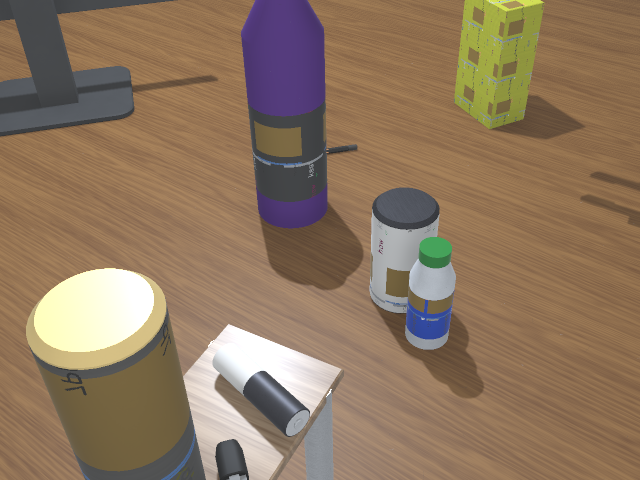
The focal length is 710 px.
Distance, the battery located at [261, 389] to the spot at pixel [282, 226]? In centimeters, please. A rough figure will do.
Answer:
A straight line from the battery located at [261, 389] to the spot at pixel [282, 226] would be 49 cm long.
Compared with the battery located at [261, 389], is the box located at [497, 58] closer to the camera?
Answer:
Nope.
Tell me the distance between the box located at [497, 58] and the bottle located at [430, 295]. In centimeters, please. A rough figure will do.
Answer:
The Euclidean distance from the box located at [497, 58] to the bottle located at [430, 295] measures 45 cm.
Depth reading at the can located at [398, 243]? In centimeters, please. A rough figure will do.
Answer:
The distance between the lens and the can located at [398, 243] is 69 cm.
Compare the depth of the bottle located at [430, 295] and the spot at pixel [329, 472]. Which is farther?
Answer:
When the bottle located at [430, 295] and the spot at pixel [329, 472] are compared by camera distance, the farther is the bottle located at [430, 295].
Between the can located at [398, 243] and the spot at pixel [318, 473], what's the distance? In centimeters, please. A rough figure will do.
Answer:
The real-world distance between the can located at [398, 243] and the spot at pixel [318, 473] is approximately 29 cm.
